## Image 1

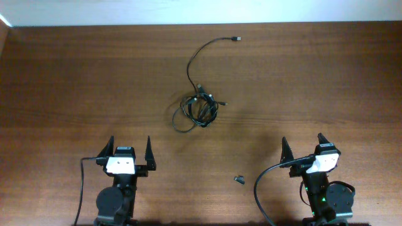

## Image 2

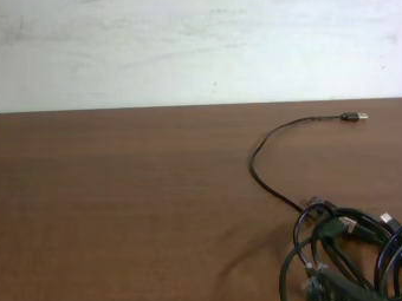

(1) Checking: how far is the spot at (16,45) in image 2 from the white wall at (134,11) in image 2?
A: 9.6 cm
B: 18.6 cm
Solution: B
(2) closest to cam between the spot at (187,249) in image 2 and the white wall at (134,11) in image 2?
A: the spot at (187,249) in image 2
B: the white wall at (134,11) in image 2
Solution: A
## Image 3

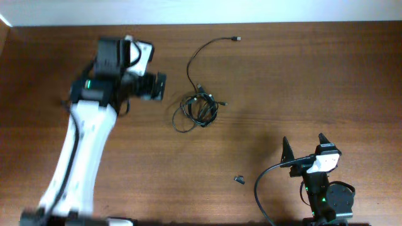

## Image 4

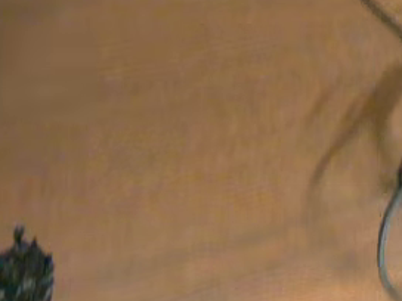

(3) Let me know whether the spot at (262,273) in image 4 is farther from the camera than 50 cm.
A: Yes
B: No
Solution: B
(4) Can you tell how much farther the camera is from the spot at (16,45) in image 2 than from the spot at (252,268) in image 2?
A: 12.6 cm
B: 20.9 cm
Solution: B
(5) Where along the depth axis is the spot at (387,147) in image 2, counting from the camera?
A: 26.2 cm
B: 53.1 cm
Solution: B
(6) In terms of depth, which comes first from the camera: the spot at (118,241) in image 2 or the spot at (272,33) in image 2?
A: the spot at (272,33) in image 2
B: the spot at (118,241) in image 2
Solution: B
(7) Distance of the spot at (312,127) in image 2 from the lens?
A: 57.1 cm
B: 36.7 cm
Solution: A
